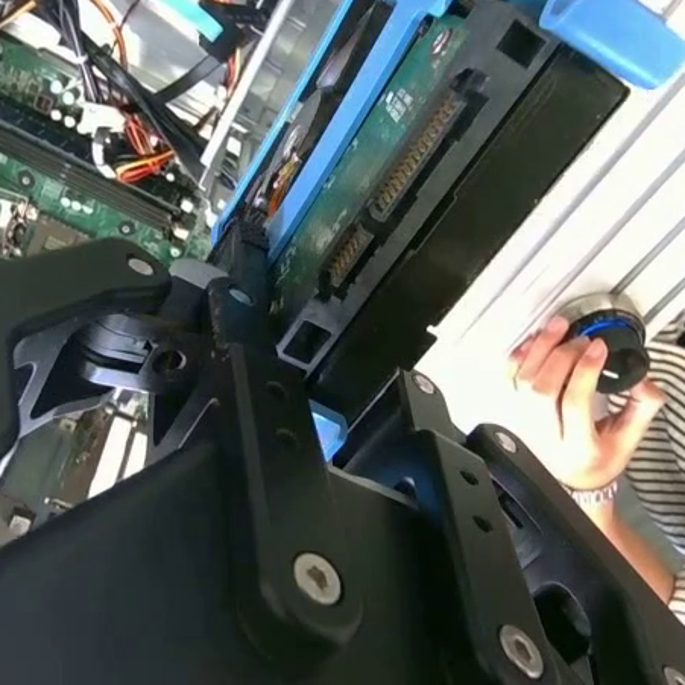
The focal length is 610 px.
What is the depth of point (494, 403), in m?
0.53
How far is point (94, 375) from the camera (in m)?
0.10
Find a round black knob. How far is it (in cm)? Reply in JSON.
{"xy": [609, 319], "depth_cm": 45.3}
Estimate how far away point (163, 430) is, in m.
0.11
